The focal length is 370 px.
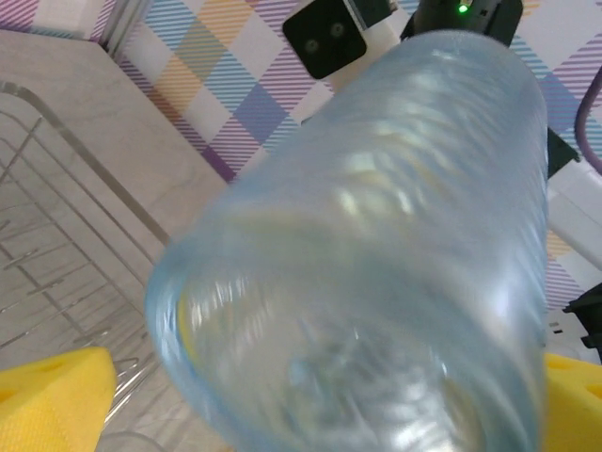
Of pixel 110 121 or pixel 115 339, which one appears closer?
pixel 115 339

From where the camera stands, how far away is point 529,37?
1.831 feet

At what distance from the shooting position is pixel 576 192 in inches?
11.27

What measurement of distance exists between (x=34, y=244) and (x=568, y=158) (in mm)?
506

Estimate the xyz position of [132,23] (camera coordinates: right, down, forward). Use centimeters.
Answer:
(-33.5, -41.8, 74.9)

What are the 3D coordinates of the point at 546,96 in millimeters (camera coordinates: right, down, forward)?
(395, -206, 577)

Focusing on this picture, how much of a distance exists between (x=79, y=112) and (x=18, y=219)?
24.4 centimetres

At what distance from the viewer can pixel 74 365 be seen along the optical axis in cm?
7.8

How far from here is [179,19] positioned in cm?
73.4

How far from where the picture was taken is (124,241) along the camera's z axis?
478 mm

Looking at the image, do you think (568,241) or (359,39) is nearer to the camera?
(359,39)

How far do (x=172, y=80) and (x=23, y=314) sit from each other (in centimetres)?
58.8

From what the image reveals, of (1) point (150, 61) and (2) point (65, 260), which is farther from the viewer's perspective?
(1) point (150, 61)

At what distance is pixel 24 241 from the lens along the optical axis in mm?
389

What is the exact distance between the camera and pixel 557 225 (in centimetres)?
30.5

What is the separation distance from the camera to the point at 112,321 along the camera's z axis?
15.80 inches

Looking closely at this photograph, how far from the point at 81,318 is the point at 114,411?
3.96 inches
